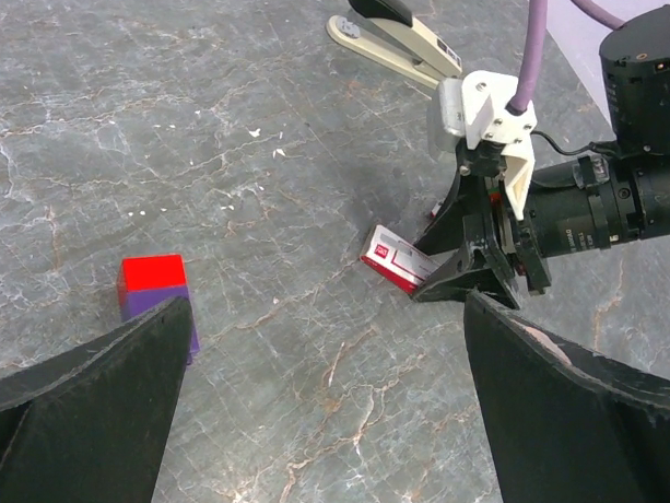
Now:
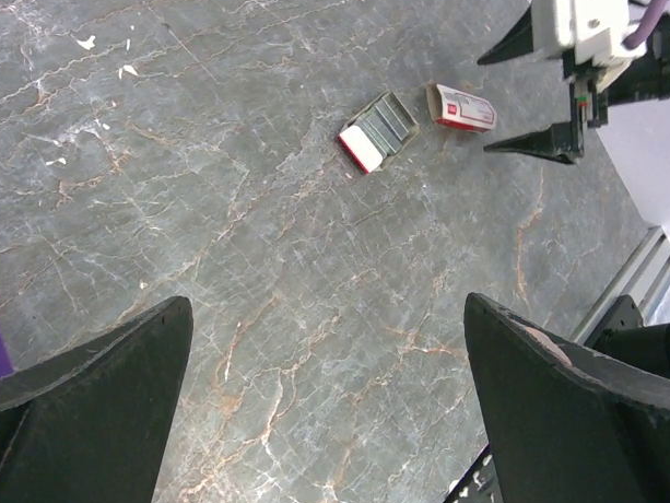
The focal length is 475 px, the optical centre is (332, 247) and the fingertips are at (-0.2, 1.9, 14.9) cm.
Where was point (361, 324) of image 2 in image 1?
[442, 365]
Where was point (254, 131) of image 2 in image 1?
[364, 202]
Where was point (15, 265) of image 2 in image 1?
[195, 272]
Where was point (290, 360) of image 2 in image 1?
[381, 381]
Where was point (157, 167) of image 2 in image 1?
[293, 220]
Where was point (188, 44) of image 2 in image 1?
[321, 137]
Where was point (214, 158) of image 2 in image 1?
[334, 218]
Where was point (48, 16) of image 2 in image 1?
[233, 115]
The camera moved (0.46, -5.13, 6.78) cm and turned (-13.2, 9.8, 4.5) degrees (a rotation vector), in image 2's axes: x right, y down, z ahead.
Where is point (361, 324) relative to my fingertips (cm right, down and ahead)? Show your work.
In image 1: (442, 365)
Lens distortion: small
Without the rotation = (442, 365) rotated by (13.2, -9.8, -4.5) degrees = (361, 246)
Disparity in y = 246 - 324 = -78 px
Pixels from centre = 246 - 247 = -1 px
Depth = (focal length * move down - pixels from centre * move ahead) / disparity = (475 * (-5.13) - (-1) * 6.78) / (-78) = (-2436.75 - (-6.78)) / (-78) = -2429.97 / (-78) = 31.2 cm
Right of the camera = (x - centre x) * depth / focal length = (361 - 332) * 31.2 / 475 = 1.9 cm
Down from the camera = (y - centre y) * depth / focal length = (324 - 247) * 31.2 / 475 = 5.1 cm
Offset = (right, down, depth) - fingertips = (1.9, 5.1, 31.2) - (-0.2, 1.9, 14.9) = (2.1, 3.2, 16.3) cm
Between the fingers? no
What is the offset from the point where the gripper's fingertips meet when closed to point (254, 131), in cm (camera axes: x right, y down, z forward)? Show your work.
In image 1: (364, 202)
Lens distortion: small
Without the rotation = (364, 202) rotated by (13.2, -9.8, -4.5) degrees = (273, 87)
Disparity in y = 87 - 131 = -44 px
Pixels from centre = 87 - 247 = -160 px
Depth = (focal length * move down - pixels from centre * move ahead) / disparity = (475 * (-5.13) - (-160) * 6.78) / (-44) = (-2436.75 - (-1084.8)) / (-44) = -1351.95 / (-44) = 30.7 cm
Right of the camera = (x - centre x) * depth / focal length = (254 - 332) * 30.7 / 475 = -5.0 cm
Down from the camera = (y - centre y) * depth / focal length = (131 - 247) * 30.7 / 475 = -7.5 cm
Offset = (right, down, depth) - fingertips = (-5.0, -7.5, 30.7) - (-0.2, 1.9, 14.9) = (-4.8, -9.4, 15.8) cm
Between the fingers? no
